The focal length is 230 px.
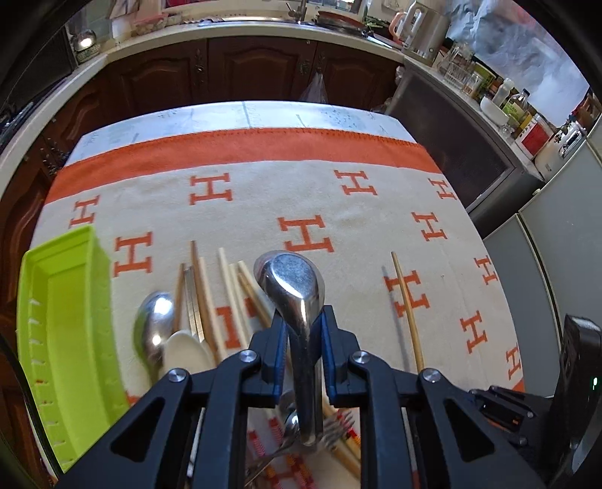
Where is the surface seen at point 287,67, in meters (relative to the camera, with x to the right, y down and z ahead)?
(-0.043, -0.652, 0.609)

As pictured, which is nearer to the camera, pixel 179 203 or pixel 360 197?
pixel 179 203

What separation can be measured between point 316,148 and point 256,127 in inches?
3.82

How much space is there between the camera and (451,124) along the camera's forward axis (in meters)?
0.540

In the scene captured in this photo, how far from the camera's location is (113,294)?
0.161 metres

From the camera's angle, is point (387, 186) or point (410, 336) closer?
point (410, 336)

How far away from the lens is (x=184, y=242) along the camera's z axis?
19.9cm

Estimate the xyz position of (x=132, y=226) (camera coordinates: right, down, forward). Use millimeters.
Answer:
(-174, -30, 194)

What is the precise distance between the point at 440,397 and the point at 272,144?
311 mm

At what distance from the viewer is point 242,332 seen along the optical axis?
17.2 centimetres

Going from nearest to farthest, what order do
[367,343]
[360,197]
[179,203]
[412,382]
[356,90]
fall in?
[412,382]
[367,343]
[179,203]
[360,197]
[356,90]

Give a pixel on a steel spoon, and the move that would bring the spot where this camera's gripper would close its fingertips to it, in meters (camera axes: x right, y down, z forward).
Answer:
(292, 280), offset (-0.004, -0.021, -0.003)

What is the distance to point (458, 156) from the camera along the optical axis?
0.556 m

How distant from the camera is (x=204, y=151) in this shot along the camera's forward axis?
25.7cm

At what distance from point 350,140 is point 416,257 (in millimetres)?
205

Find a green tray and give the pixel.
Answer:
(68,320)

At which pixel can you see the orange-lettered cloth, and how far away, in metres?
(339, 203), 0.255 metres

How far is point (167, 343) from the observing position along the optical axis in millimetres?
136

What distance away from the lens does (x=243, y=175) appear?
24.8 centimetres

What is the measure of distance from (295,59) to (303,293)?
83.4 cm
